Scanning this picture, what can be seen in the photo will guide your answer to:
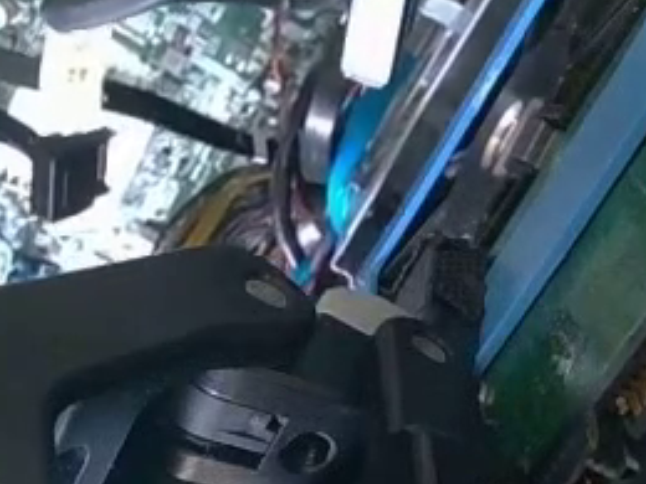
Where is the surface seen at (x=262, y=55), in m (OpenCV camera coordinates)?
(-0.019, -0.062, 0.348)

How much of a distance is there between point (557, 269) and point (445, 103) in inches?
3.86

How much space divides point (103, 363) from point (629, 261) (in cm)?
5.8

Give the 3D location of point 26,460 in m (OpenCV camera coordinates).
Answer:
(-0.021, 0.016, 0.074)

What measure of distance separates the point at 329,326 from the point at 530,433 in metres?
0.027

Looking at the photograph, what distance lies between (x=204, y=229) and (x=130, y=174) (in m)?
0.074

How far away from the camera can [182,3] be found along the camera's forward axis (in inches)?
13.54

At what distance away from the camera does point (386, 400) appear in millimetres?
101

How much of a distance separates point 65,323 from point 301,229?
199mm

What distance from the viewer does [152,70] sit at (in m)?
0.355

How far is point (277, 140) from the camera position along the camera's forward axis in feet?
1.000

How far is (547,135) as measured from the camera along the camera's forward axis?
0.151 metres

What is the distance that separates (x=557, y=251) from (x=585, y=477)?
3.4 centimetres

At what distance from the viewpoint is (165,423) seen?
0.100 metres

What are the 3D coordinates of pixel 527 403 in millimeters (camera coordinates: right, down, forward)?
(25, 19, 116)

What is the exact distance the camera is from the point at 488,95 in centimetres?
17.7

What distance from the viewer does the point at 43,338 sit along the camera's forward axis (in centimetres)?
8.7

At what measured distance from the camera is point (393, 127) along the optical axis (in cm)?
24.7
